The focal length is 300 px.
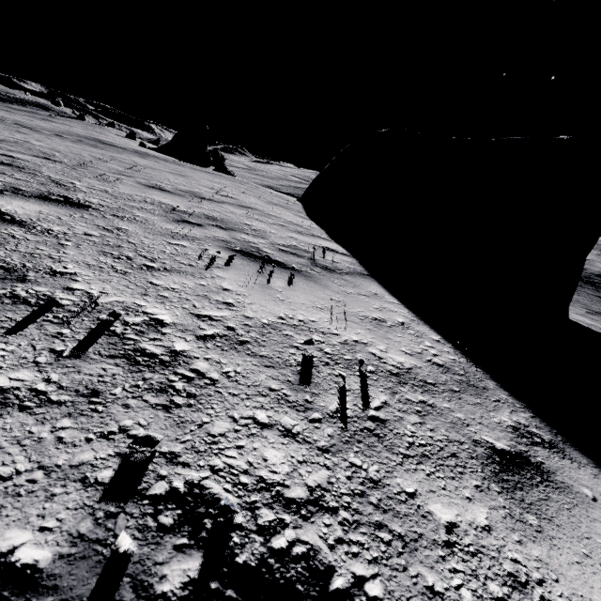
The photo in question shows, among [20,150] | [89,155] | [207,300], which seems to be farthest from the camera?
[89,155]

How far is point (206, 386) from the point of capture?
1278 millimetres

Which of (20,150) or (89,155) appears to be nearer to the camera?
(20,150)

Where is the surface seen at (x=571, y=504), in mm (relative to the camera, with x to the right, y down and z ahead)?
(1148, 866, 1273)

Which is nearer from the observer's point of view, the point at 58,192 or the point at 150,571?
the point at 150,571

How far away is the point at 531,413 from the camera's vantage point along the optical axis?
1915 mm

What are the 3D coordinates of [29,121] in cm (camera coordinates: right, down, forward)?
(-1874, -1237, 2078)

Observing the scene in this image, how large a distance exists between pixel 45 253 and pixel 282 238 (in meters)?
3.22

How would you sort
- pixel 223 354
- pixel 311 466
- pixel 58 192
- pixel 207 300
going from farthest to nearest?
pixel 58 192 → pixel 207 300 → pixel 223 354 → pixel 311 466

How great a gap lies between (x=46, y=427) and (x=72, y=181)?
489cm

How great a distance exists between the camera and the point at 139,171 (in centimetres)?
801

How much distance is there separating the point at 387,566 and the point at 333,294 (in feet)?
7.68

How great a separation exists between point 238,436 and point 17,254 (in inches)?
75.9

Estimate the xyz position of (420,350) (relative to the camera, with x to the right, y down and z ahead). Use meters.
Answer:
(0.92, 0.39, 2.32)

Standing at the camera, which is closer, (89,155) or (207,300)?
(207,300)

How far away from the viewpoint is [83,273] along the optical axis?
75.4 inches

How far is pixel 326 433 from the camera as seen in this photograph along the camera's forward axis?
1234mm

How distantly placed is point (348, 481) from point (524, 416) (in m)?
1.45

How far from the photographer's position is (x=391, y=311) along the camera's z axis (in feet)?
10.0

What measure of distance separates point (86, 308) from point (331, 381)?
4.36ft

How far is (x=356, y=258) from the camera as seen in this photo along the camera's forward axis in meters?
5.09

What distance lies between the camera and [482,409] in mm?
1775

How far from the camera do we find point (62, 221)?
9.09 feet
